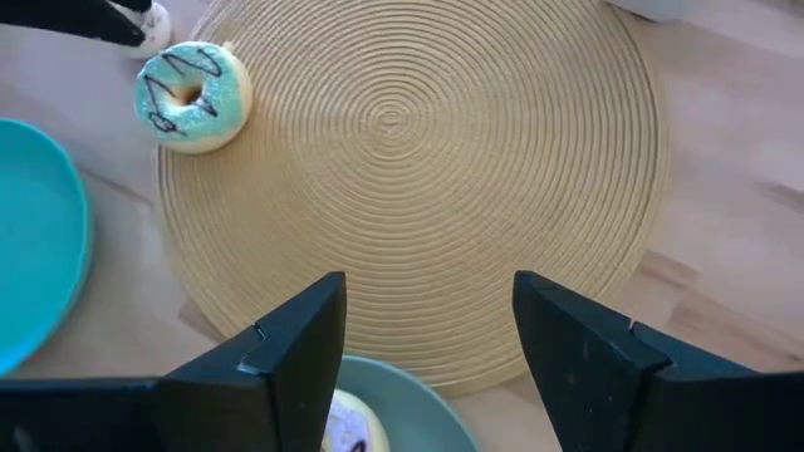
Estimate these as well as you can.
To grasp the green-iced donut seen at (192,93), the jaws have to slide left.
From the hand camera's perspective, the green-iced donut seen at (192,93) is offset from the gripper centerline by 0.042 m up.
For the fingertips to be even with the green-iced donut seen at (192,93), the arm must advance 0.212 m.
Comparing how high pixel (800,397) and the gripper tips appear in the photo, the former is lower.
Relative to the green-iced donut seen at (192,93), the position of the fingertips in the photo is lower.
